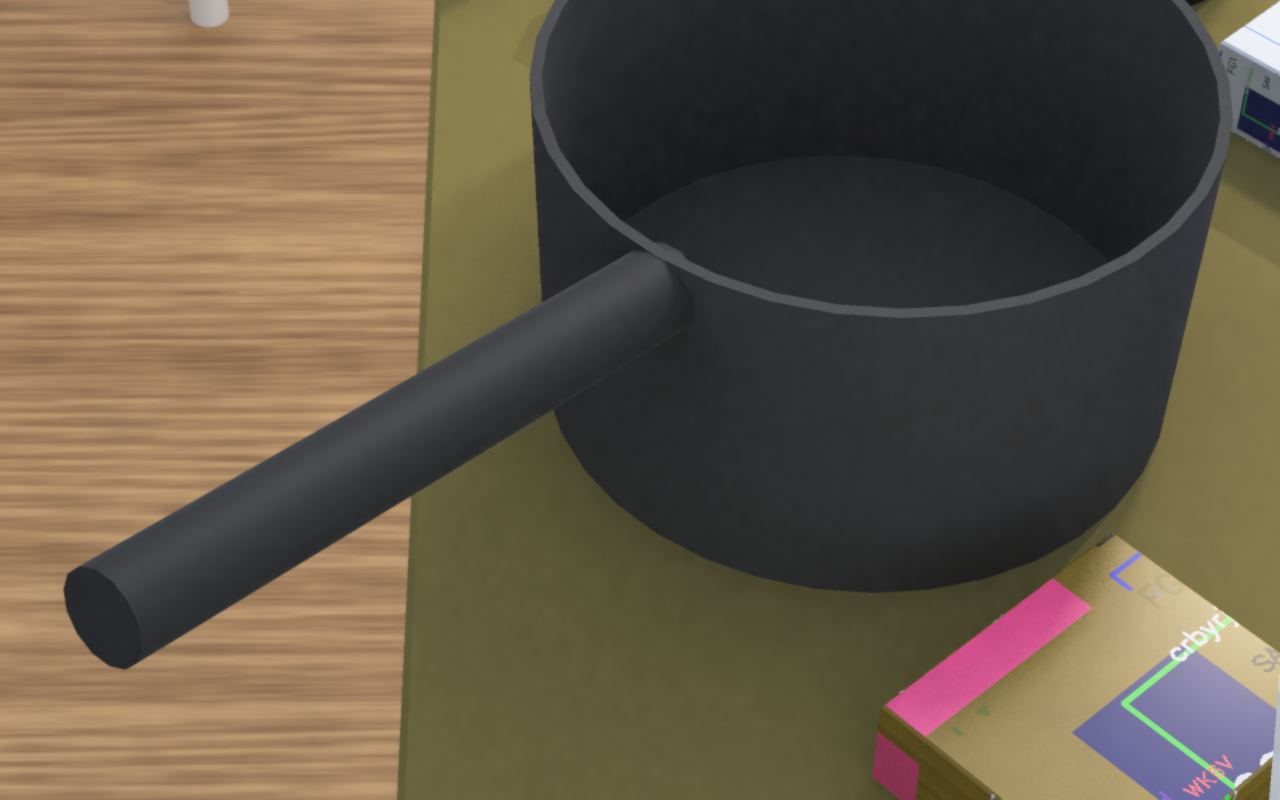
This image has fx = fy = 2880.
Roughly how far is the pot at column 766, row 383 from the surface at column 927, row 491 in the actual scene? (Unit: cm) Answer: About 5.1 cm apart.
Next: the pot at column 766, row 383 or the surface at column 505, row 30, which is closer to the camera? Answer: The pot at column 766, row 383 is nearer the lens.
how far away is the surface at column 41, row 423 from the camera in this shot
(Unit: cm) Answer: Maybe 185.4 cm.
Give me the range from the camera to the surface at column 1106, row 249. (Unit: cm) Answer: Roughly 78.8 cm.
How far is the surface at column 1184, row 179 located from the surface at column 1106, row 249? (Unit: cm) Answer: roughly 6.0 cm
